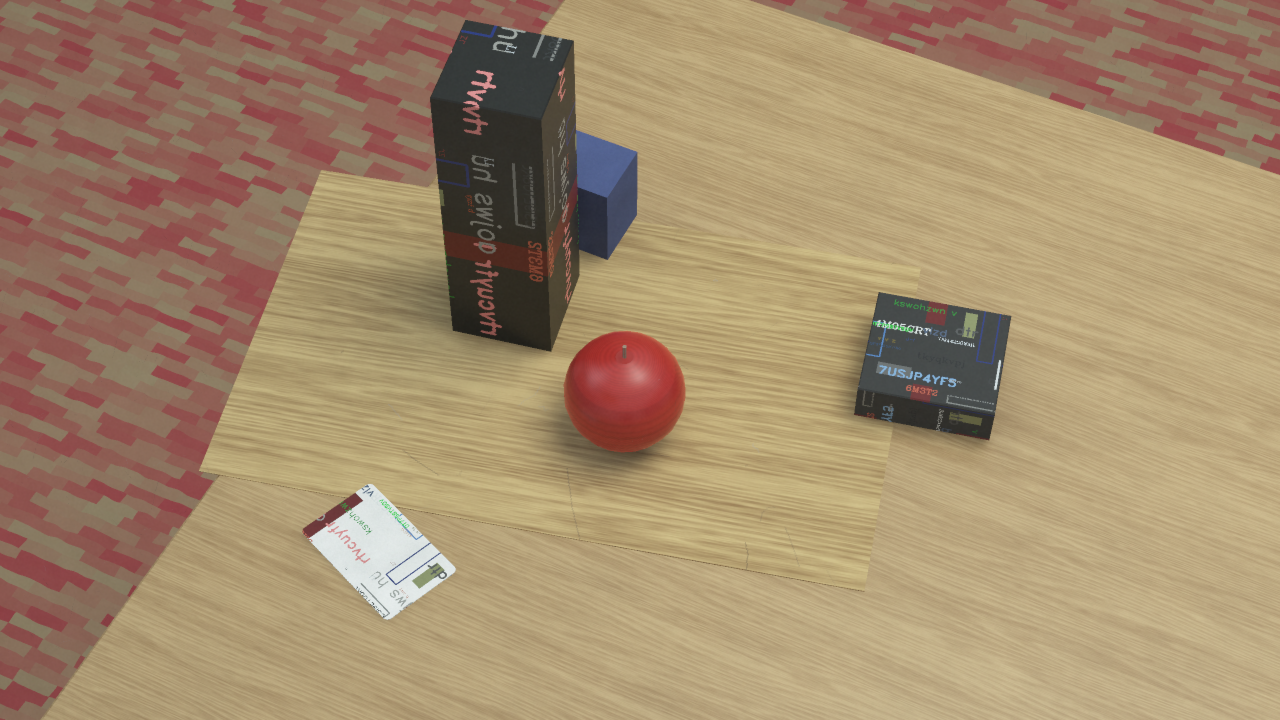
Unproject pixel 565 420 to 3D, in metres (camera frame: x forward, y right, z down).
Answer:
(1.404, -0.047, 0.038)

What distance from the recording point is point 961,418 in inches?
54.49

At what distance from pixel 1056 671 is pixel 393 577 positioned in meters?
0.397

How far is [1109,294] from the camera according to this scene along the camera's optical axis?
57.91 inches

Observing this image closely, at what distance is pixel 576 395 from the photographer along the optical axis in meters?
1.351

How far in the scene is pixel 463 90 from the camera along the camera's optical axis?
1.280 m

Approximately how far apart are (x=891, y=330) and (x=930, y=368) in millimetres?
38

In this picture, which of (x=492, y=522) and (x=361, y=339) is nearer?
(x=492, y=522)

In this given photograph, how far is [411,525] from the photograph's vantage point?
4.439ft

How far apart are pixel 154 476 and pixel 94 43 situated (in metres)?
0.708

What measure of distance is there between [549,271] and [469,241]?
5.3 centimetres

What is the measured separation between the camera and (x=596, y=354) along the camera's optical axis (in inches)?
53.22

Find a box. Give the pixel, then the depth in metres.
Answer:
(508, 182), 1.317 metres

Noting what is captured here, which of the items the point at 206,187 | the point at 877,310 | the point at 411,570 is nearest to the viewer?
the point at 411,570

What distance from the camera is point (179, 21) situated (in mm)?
2913

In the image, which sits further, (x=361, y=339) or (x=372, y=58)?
(x=372, y=58)

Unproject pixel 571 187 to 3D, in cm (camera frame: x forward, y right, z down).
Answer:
(139.0, -4.3, -10.8)

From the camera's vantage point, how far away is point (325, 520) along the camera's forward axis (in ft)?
4.446
